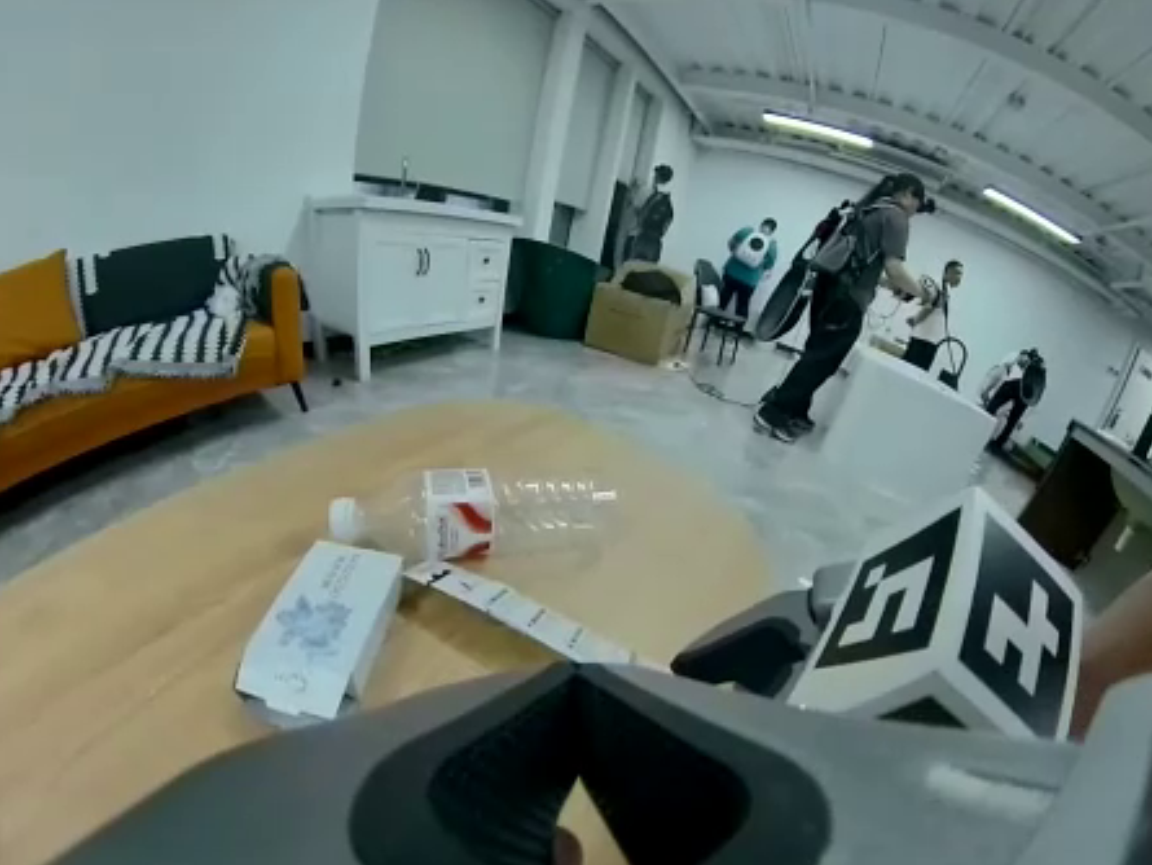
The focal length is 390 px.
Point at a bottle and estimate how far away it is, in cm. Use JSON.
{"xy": [431, 514], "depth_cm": 26.5}
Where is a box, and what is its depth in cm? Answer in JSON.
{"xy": [311, 653], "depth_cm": 17.8}
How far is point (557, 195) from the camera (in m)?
3.011
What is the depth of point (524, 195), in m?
2.695
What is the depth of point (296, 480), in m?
0.340
